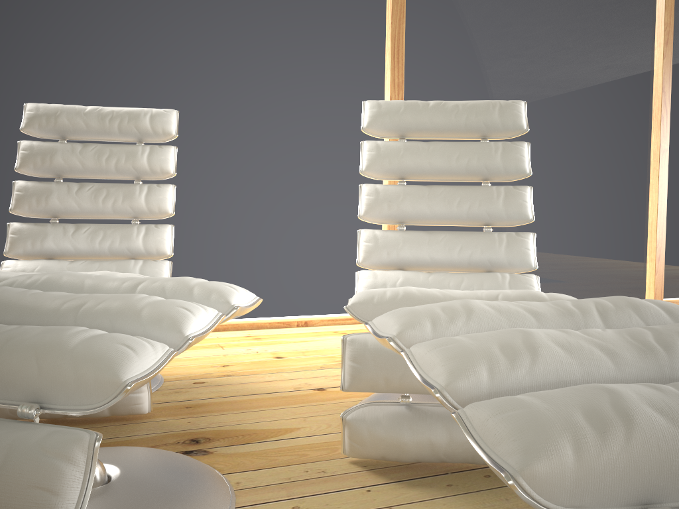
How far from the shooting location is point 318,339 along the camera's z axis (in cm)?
264

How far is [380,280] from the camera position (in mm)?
1795

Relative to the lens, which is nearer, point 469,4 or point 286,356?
point 286,356

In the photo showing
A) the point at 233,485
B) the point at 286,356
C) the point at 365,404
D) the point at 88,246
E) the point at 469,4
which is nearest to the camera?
the point at 233,485

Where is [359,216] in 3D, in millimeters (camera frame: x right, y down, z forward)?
(66, -67, 1931)

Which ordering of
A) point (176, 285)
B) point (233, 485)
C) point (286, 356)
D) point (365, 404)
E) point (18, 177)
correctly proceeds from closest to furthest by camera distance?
point (176, 285), point (233, 485), point (365, 404), point (286, 356), point (18, 177)

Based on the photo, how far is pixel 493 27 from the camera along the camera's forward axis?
10.7ft

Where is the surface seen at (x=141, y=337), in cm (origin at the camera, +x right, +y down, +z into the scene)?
(-29, 15, 85)

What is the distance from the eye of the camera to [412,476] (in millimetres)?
1275

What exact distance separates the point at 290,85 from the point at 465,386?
95.8 inches

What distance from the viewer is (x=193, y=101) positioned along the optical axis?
2725 mm

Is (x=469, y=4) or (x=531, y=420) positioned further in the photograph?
(x=469, y=4)

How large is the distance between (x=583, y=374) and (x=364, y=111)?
150cm

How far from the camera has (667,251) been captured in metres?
3.80

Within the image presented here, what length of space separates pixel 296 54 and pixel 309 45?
0.09 meters

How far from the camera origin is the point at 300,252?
2935mm

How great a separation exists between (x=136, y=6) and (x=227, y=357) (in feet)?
5.26

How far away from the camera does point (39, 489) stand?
659 millimetres

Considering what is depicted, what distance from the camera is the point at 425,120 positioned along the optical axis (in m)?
2.00

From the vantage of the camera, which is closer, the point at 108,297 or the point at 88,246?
the point at 108,297

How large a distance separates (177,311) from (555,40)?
3168 mm

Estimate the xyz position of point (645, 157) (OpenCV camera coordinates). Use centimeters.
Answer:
(193, -50, 370)

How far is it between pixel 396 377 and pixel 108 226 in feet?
4.35
